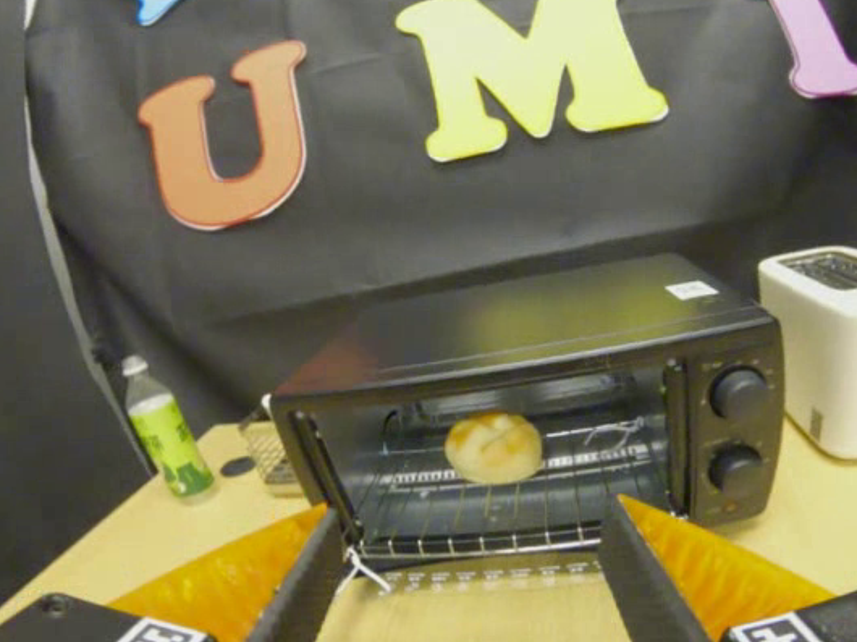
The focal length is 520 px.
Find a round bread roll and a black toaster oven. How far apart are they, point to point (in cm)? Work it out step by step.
Round bread roll: at (495, 442), depth: about 34.9 cm
Black toaster oven: at (610, 358), depth: about 28.3 cm
Offset in the image plane: about 9.6 cm
Depth offset = 34.9 - 28.3 = 6.6 cm
Straight-line distance = sqrt(offset in the image plane^2 + depth offset^2) = sqrt(9.6^2 + 6.6^2) = 11.6 cm
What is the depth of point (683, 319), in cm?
29.7
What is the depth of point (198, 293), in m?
0.736
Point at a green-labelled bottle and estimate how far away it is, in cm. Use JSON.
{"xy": [151, 401], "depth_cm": 47.0}
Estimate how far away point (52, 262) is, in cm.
69.2
